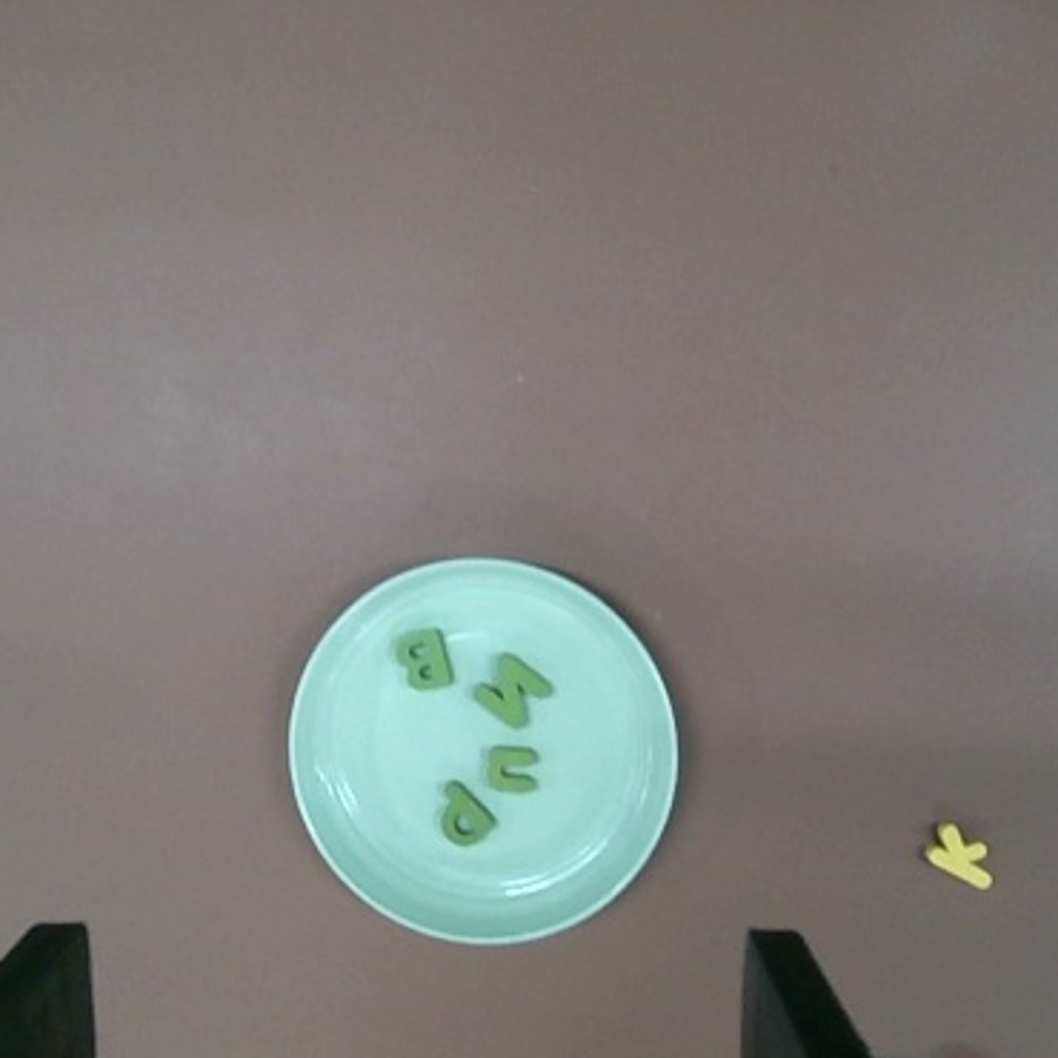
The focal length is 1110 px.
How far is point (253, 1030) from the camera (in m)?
0.617
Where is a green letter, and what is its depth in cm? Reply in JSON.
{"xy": [518, 676], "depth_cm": 57.9}
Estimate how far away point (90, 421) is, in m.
0.604
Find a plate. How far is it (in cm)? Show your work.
Pixel: (481, 739)
Opposite edges: (290, 750), (676, 750)
Apparent span = 676 − 290 = 386 px
Physical span ≈ 19.9 cm
Distance = focal length × physical span ÷ apparent span = 1110 × 19.9 ÷ 386 = 57.2 cm
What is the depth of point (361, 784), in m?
0.595
